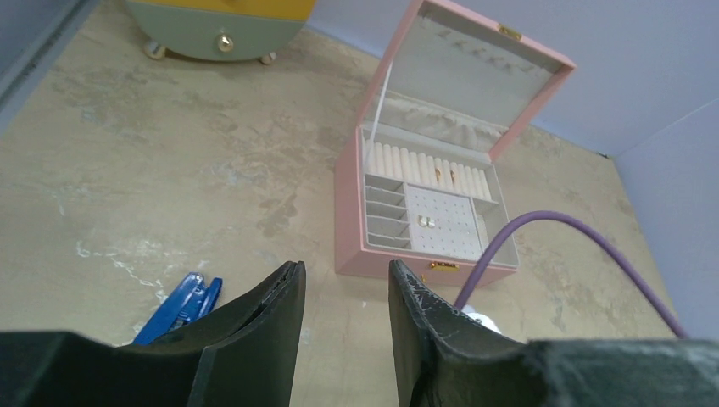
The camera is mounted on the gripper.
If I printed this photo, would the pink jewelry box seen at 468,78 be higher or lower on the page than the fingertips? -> Higher
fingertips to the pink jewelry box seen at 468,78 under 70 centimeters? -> Yep
